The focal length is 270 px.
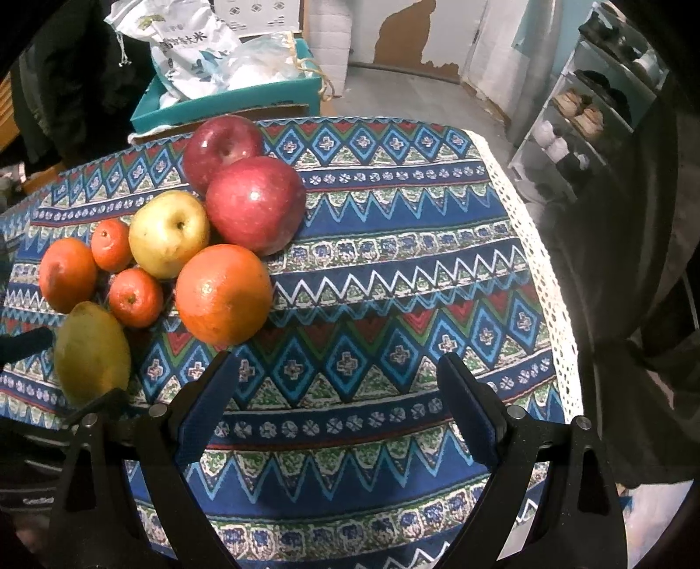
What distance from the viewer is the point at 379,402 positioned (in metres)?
0.165

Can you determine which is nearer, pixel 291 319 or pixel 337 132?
pixel 291 319

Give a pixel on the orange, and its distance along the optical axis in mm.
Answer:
(223,293), 142 mm

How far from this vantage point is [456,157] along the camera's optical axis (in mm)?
242

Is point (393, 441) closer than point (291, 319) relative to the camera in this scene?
Yes

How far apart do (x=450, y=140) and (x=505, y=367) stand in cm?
23.1

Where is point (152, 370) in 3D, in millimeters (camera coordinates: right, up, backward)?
(-140, -66, -160)

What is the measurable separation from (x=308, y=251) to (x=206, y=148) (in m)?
0.119

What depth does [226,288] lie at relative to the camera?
0.469 ft

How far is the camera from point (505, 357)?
171mm

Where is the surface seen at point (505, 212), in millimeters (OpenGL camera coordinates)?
(160, 68, -217)

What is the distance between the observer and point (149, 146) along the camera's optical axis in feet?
0.741

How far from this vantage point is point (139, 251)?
0.140m

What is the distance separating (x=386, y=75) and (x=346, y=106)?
0.520 meters

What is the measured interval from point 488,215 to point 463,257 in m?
0.058

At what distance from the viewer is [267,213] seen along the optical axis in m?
0.155

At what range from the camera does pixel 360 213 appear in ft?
0.752

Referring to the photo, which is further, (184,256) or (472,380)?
(184,256)

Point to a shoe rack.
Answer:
(582,114)
